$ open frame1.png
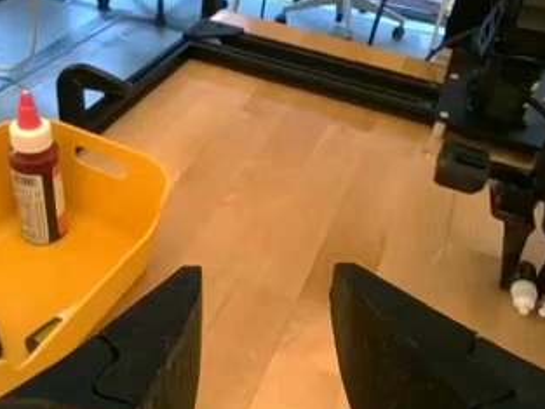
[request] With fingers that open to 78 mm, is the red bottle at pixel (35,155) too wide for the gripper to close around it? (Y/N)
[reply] N
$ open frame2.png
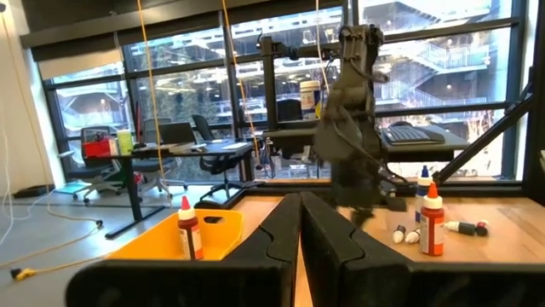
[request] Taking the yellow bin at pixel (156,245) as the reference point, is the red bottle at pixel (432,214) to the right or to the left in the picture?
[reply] right
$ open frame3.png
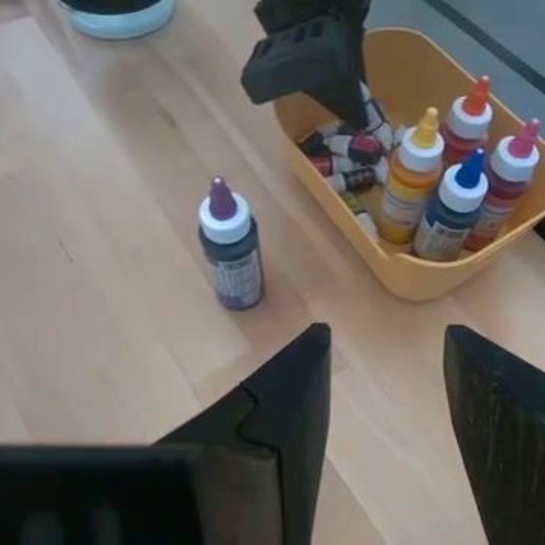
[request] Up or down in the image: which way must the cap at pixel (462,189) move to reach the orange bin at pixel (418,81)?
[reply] up
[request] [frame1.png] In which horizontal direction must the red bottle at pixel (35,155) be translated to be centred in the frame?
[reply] right
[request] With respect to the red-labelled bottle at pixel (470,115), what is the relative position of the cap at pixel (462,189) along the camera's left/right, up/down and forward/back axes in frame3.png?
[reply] left 12 mm; down 54 mm; back 29 mm
